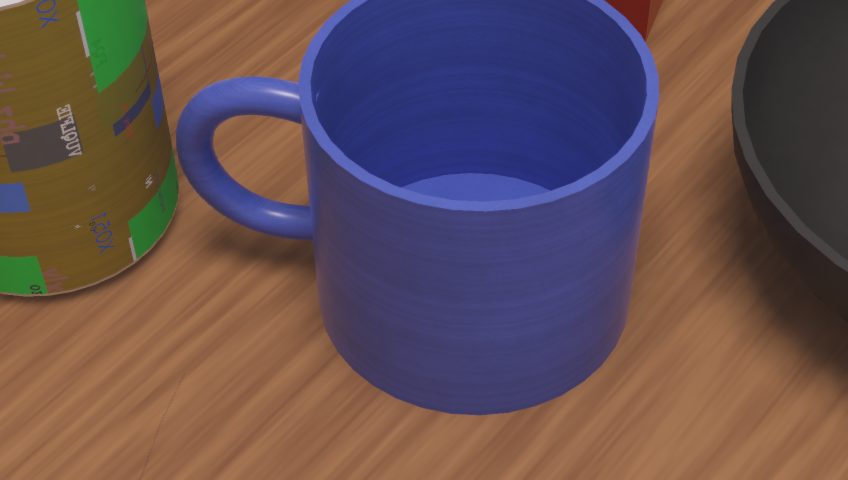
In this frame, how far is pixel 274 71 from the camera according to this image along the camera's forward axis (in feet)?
1.625

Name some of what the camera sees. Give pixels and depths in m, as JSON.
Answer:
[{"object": "mug", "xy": [463, 135], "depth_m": 0.447}]

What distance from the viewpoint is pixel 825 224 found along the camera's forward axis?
44.1cm

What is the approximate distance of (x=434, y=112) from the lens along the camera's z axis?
0.438 m

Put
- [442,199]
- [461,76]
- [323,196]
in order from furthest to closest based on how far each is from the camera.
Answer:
[461,76], [323,196], [442,199]

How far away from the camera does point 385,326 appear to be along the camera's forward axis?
1.274ft

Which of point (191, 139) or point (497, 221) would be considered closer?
point (497, 221)

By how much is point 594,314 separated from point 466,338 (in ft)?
0.116

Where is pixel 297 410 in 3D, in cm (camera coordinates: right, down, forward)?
(-3.4, 4.5, 40.7)

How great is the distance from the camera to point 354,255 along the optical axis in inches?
14.82

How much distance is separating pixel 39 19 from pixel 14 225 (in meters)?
0.069

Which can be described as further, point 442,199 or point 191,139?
point 191,139

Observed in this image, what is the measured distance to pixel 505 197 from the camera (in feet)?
1.483

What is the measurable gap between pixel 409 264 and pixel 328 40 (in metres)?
0.064

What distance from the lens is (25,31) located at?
361 millimetres

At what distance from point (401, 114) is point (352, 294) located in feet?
0.219

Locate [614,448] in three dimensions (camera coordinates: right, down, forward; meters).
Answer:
(0.049, 0.054, 0.398)

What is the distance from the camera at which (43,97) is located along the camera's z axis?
1.238 ft
